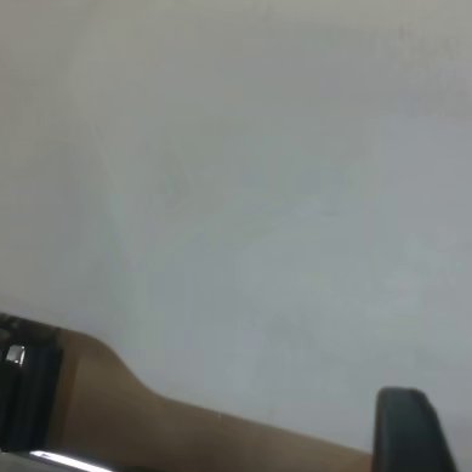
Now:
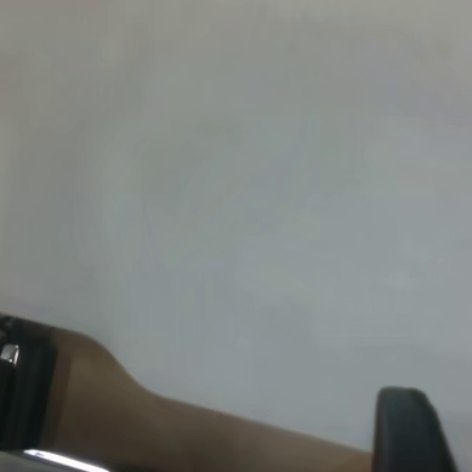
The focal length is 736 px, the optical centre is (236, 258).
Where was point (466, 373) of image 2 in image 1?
[470, 375]
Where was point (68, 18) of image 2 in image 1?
[73, 22]
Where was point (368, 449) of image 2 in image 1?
[369, 450]
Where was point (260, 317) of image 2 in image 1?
[263, 319]
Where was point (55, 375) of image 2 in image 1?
[61, 376]
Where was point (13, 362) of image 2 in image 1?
[19, 363]
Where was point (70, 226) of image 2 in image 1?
[75, 228]
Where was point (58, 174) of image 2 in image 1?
[63, 176]
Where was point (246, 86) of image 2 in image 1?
[250, 89]
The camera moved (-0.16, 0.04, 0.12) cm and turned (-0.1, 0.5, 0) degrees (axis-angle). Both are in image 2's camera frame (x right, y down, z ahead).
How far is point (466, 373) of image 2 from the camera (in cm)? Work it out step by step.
In image 1: (470, 375)
Lens distortion: small
Without the rotation = (470, 375) rotated by (0.1, -0.5, 0) degrees = (463, 373)
Parallax in x = 463 - 466 = -3 px, too small to triangulate
Depth ~ 43.6 cm
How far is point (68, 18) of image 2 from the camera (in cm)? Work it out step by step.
In image 1: (73, 22)
Lens distortion: small
Without the rotation = (73, 22) rotated by (0.1, -0.5, 0) degrees = (66, 20)
Parallax in x = 66 - 68 = -2 px, too small to triangulate
Depth ~ 52.2 cm
